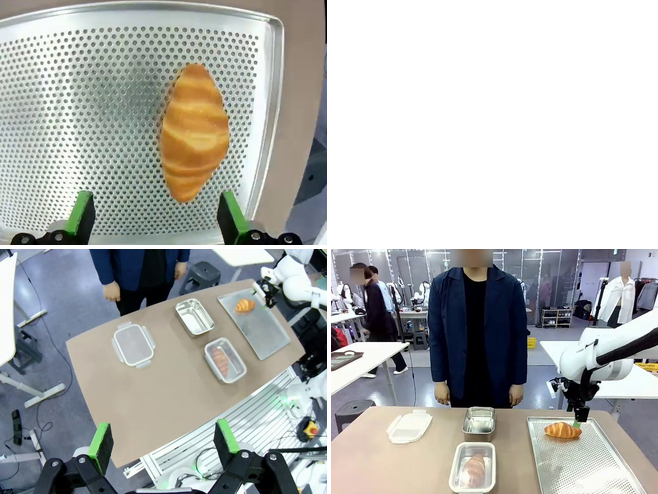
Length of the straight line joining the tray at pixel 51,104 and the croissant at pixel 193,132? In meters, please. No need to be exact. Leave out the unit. 0.15
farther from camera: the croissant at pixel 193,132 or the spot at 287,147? spot at 287,147
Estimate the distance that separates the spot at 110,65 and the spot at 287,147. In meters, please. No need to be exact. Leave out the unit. 0.24
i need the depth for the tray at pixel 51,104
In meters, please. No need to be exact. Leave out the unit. 0.22
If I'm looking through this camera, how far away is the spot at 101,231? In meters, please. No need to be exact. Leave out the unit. 0.27
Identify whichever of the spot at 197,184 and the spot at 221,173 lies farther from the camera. spot at 221,173
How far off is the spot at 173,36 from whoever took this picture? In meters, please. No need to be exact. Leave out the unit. 0.21
